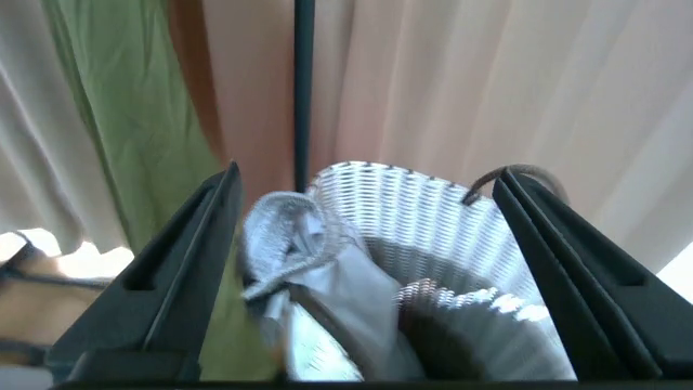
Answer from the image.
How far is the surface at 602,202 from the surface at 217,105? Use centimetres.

79.6

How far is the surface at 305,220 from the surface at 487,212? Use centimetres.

35.2

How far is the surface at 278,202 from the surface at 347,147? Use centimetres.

38.9

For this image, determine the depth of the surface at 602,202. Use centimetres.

74.1

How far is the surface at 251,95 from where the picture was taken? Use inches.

24.3

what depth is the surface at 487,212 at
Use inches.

22.9

